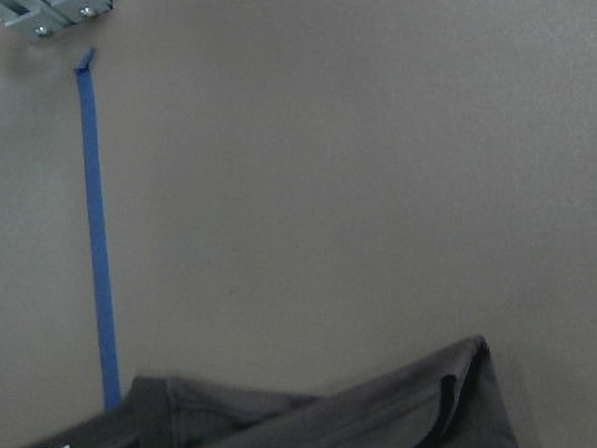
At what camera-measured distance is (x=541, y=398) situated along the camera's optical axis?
0.783 feet

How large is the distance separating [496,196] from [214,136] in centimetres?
15.1

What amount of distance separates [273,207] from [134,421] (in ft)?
0.413

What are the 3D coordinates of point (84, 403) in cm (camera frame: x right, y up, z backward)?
(-10.9, -9.2, -32.1)

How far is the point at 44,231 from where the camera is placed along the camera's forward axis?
0.354 metres

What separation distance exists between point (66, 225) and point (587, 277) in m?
0.273

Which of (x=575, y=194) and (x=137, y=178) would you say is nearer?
(x=575, y=194)

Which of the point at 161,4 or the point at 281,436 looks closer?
the point at 281,436

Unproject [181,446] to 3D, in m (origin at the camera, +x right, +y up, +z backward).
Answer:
(-0.055, -0.105, -0.295)

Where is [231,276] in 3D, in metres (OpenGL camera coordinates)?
(-0.033, -0.026, -0.303)

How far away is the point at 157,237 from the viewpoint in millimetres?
324

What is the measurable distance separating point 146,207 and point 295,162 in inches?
3.48

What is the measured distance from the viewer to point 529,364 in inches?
9.56

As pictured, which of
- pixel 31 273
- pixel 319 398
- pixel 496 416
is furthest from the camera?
pixel 31 273

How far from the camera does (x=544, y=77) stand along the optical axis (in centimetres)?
26.2

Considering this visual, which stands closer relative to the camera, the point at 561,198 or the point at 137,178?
the point at 561,198

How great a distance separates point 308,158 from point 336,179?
19mm

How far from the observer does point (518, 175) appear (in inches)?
10.17

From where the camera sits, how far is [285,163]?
304 mm

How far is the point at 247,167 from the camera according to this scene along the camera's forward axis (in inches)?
12.25

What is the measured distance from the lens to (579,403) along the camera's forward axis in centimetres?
23.3

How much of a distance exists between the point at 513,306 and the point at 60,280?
241 mm

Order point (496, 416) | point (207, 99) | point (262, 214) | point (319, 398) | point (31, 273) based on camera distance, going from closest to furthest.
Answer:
point (496, 416)
point (319, 398)
point (262, 214)
point (207, 99)
point (31, 273)
